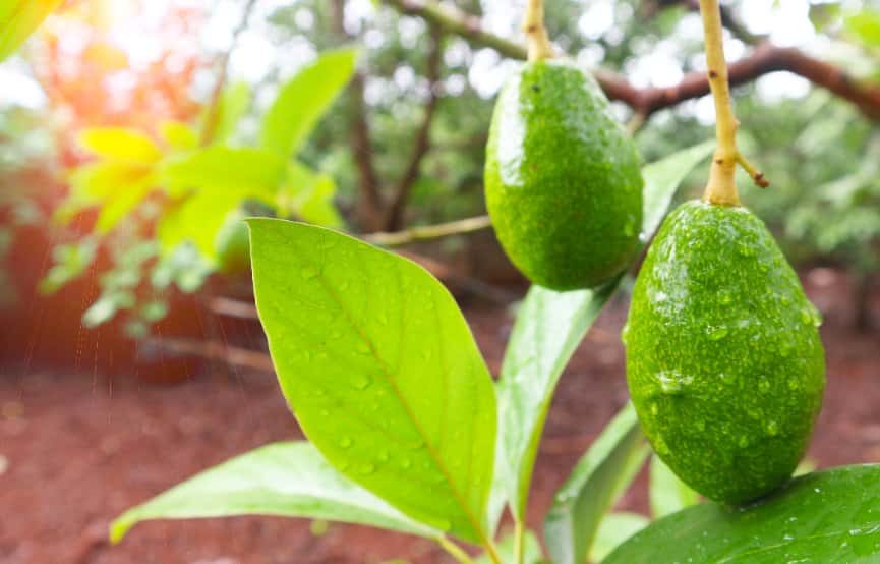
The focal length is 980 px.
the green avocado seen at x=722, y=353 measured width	64 millimetres
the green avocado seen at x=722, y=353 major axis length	100 millimetres
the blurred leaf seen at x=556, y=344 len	200 millimetres
